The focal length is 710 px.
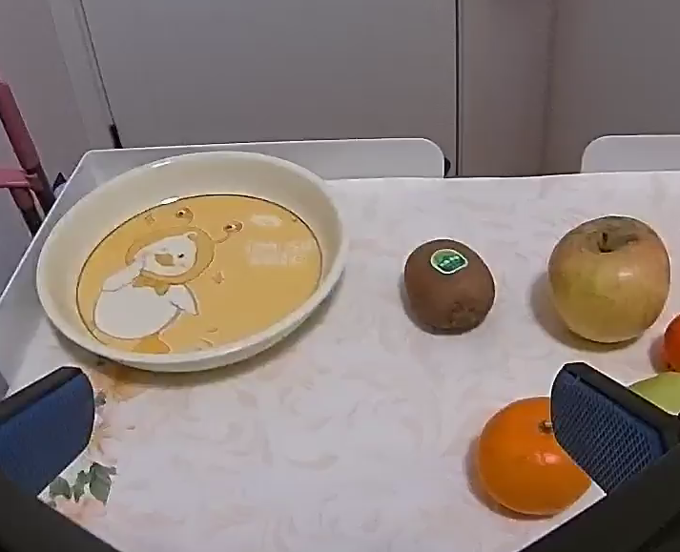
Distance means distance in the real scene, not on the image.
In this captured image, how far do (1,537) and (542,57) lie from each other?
145.8 cm

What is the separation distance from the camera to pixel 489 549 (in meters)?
0.314

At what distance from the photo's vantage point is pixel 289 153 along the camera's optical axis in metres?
0.520

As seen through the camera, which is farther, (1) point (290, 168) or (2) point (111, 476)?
(1) point (290, 168)

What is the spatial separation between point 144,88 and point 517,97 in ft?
2.635

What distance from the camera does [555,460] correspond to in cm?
30.2

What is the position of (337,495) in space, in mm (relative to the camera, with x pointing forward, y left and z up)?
(344, 1, -110)

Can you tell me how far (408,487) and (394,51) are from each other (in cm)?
117.9

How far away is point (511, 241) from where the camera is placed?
473 millimetres

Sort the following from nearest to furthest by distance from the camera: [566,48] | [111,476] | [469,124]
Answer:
[111,476] < [566,48] < [469,124]

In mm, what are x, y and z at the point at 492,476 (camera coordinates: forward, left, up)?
(313, -70, -93)

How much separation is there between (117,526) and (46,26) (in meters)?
1.263

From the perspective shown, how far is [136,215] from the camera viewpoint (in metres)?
0.507

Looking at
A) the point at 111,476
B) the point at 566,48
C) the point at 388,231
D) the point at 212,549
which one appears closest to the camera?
the point at 212,549

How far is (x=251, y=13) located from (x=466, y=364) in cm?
112.8

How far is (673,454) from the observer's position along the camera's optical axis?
0.085 metres

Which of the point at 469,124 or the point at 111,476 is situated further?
the point at 469,124

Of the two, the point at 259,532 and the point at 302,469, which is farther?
the point at 302,469

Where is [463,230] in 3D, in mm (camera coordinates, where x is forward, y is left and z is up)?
(485, -85, 31)

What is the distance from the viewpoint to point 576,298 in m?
0.374

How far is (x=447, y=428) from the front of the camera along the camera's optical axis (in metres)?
0.368

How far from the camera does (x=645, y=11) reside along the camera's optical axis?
78.9 cm
